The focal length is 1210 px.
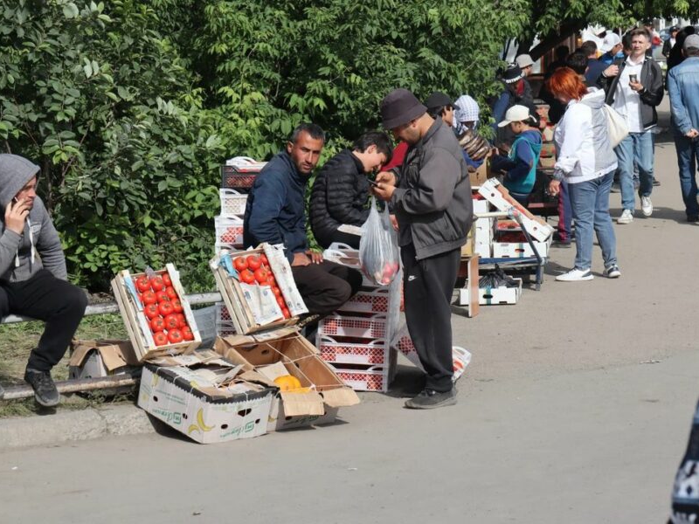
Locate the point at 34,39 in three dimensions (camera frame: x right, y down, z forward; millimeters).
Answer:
(-2244, -1584, 8626)

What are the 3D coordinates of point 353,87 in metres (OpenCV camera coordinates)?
(0.04, -1.62, 11.27)

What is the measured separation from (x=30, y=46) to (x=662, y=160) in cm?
1383

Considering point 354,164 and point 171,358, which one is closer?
point 171,358

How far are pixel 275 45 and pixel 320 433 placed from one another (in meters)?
5.44

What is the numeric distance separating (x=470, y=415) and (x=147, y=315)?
6.48ft

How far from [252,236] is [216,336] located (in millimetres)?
693

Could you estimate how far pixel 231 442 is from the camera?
21.6ft

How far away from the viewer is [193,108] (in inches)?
378

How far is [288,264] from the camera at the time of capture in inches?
294

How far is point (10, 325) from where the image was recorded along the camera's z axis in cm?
908

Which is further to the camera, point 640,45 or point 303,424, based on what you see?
point 640,45

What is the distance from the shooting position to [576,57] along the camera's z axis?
62.4ft

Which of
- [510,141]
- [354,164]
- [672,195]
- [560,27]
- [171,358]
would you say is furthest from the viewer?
[560,27]

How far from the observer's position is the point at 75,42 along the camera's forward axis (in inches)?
353

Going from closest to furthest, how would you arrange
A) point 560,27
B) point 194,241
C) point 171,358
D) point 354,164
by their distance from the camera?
1. point 171,358
2. point 354,164
3. point 194,241
4. point 560,27

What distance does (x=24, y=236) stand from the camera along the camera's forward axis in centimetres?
670

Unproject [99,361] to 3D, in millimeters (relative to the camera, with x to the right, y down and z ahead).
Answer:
(-1488, 595, 7199)

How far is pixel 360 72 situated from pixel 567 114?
1.98 meters

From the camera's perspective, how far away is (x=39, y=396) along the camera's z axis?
262 inches

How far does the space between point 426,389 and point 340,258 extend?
1.05 metres

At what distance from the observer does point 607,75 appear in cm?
1424

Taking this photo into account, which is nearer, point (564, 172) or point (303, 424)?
point (303, 424)
